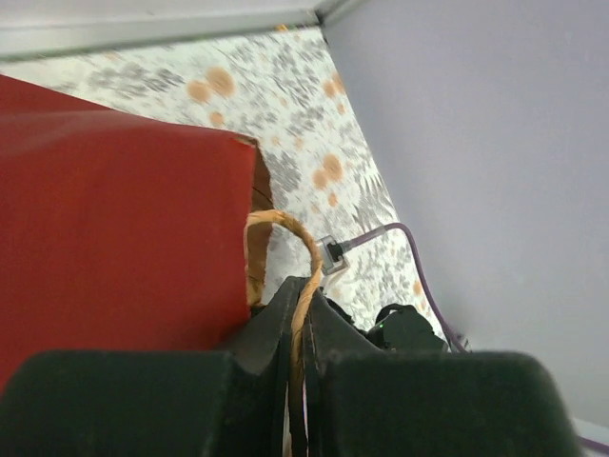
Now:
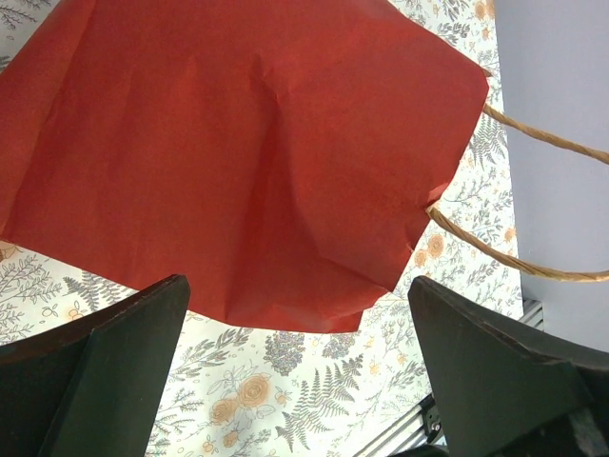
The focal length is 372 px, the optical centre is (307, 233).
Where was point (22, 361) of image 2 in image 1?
on the gripper
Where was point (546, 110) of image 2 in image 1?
[416, 164]
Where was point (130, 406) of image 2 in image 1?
on the gripper
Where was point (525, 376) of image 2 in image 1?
on the gripper
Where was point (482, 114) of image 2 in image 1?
[359, 184]
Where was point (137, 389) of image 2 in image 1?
on the gripper
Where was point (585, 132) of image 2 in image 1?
[454, 179]
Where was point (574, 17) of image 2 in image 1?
[413, 83]
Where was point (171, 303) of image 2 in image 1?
on the gripper
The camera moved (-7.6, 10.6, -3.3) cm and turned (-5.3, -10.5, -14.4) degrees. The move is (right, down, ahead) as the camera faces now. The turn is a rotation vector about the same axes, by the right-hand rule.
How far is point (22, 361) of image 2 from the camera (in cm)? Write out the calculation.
Same point in image 1: it moves with the camera, so can't triangulate
Depth ≈ 6.4 cm
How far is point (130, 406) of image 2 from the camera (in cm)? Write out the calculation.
Same point in image 1: it moves with the camera, so can't triangulate
Depth ≈ 10.0 cm
